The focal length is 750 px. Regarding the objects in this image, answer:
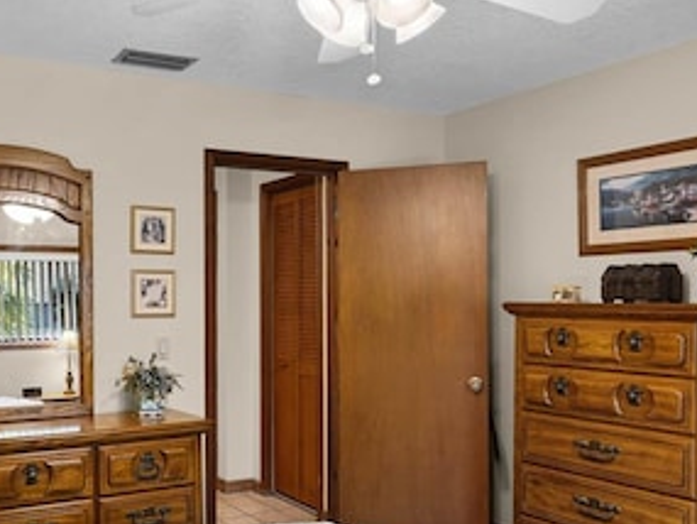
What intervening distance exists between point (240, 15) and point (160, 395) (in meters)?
1.75

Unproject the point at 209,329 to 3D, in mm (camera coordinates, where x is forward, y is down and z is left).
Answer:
(3917, 360, 749)

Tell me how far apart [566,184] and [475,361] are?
1039 mm

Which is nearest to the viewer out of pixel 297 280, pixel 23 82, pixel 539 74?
pixel 23 82

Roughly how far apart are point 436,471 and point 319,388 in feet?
3.26

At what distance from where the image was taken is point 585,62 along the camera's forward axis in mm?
4058

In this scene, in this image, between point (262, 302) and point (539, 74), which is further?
point (262, 302)

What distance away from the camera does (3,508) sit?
9.08 feet

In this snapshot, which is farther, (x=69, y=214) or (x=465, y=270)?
(x=465, y=270)

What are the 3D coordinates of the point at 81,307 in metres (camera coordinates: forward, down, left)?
(3.47, 0.22, 1.29)

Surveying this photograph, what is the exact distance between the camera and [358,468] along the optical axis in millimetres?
4309

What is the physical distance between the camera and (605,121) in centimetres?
414

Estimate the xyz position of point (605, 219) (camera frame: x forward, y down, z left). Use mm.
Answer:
(4095, -193, -1231)

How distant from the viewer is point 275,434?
5.39 metres

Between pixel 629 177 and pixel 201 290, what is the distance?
2.16 meters

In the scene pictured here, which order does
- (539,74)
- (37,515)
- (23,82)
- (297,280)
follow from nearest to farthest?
(37,515) → (23,82) → (539,74) → (297,280)

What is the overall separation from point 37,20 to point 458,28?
1.75 meters

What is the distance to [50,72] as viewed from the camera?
11.4ft

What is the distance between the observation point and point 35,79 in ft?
11.2

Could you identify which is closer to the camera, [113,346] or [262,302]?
[113,346]

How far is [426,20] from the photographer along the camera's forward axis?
80.9 inches

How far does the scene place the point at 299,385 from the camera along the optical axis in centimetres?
513

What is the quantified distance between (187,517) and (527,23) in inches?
101
